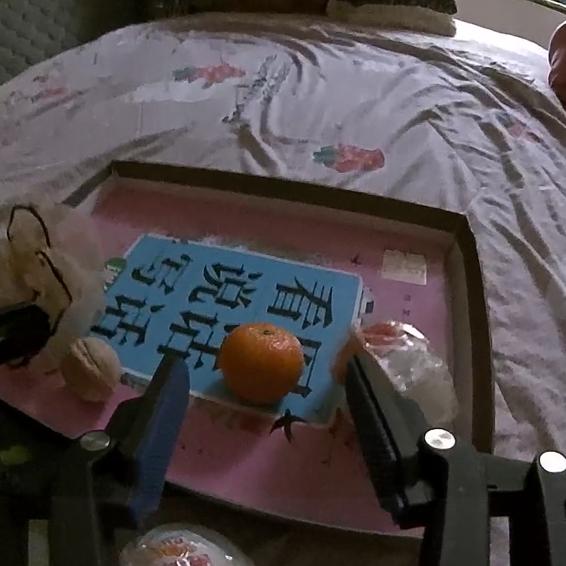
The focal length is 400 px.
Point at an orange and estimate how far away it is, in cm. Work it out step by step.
Position in the image: (261, 356)
Opposite edges: (221, 345), (298, 379)
Apparent size = √((298 - 221)² + (379 - 345)²) = 84 px
Actual size ≈ 4.0 cm
Depth = focal length × actual size / apparent size = 400 × 4.0 / 84 = 19.0 cm
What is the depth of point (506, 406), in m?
0.184
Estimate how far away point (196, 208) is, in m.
0.313
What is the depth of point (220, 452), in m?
0.172
